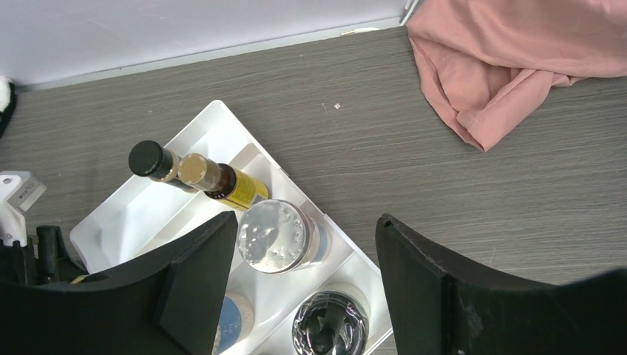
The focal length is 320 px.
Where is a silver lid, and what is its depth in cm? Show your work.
Pixel: (273, 232)
Opposite edges: (272, 200), (272, 273)
Apparent span = 273 - 200 = 73 px
True span ≈ 5.6 cm
Distance from the camera = focal length · true span / apparent span = 320 · 5.6 / 73 = 24.5 cm
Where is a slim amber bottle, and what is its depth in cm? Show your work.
Pixel: (227, 185)
Opposite edges: (214, 199), (230, 167)
Apparent span = √((230 - 214)² + (199 - 167)²) = 36 px
True span ≈ 3.6 cm
Distance from the camera = focal length · true span / apparent span = 320 · 3.6 / 36 = 32.0 cm
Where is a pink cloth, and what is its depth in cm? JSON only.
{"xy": [501, 48], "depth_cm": 33.7}
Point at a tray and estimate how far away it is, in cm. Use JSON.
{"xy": [109, 238], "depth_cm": 44.5}
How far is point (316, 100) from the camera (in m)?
0.434
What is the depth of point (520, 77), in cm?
33.9
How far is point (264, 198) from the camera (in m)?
0.385
